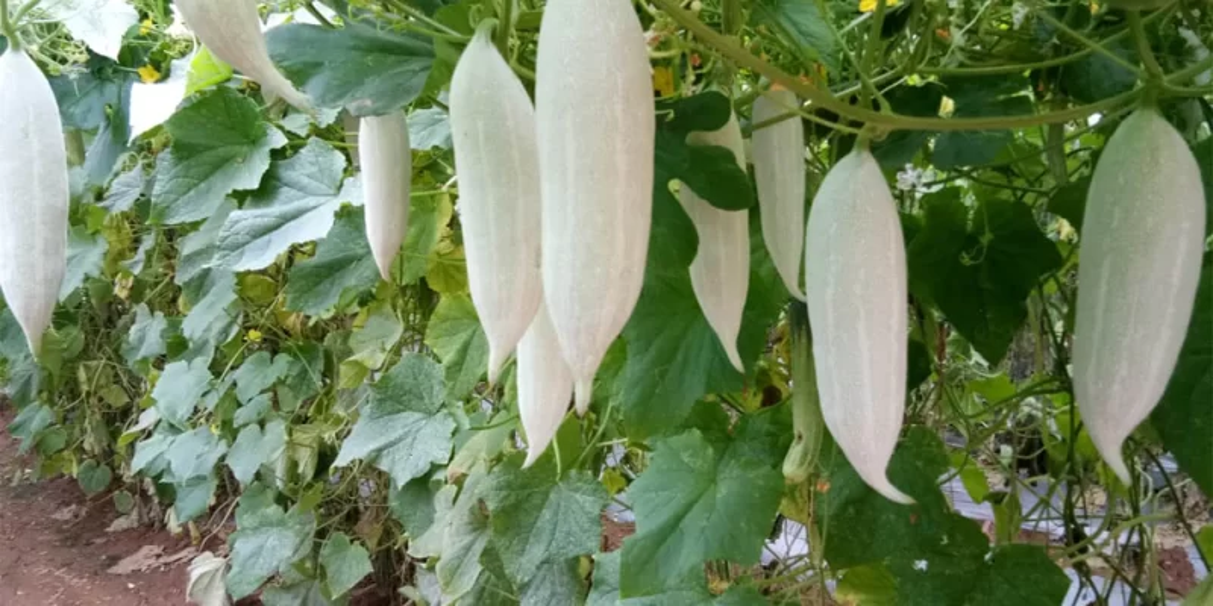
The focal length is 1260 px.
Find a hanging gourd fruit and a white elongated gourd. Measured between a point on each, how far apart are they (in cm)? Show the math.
Hanging gourd fruit: pixel (496, 194), depth ≈ 84.3 cm
White elongated gourd: pixel (1134, 278), depth ≈ 86.9 cm
Gap across the image ≈ 44.2 cm
Depth gap = 86.9 - 84.3 = 2.6 cm
Straight-line distance = √(gap across the image² + depth gap²) = √(44.2² + 2.6²) = 44.3 cm
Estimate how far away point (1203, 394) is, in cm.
119.1
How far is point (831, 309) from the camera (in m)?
0.895
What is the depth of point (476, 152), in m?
0.845
